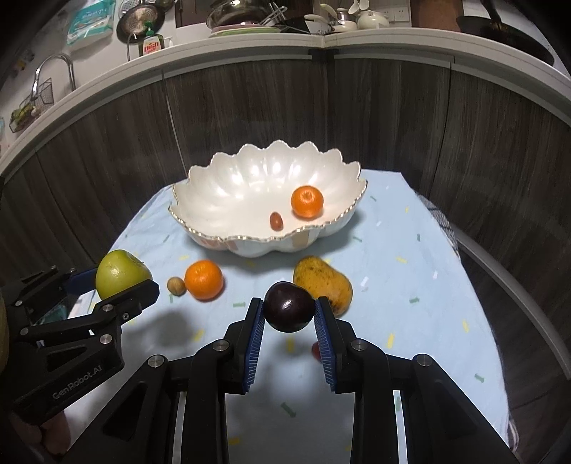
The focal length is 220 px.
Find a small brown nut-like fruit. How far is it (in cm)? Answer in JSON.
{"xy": [176, 286], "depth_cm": 22.8}
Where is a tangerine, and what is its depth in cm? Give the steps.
Position in the image: (307, 201)
Edges: (290, 202), (323, 202)
Span in pixels = 323 − 290 = 33 px
True span ≈ 4.6 cm
Distance = focal length × true span ÷ span in pixels = 220 × 4.6 ÷ 33 = 30.7 cm
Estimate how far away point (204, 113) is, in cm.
43.0
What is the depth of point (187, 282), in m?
0.219
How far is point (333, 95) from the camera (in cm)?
51.6
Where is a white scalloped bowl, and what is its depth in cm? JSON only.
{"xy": [221, 200], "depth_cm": 36.3}
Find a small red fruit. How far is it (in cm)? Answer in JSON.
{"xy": [276, 220], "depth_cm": 29.5}
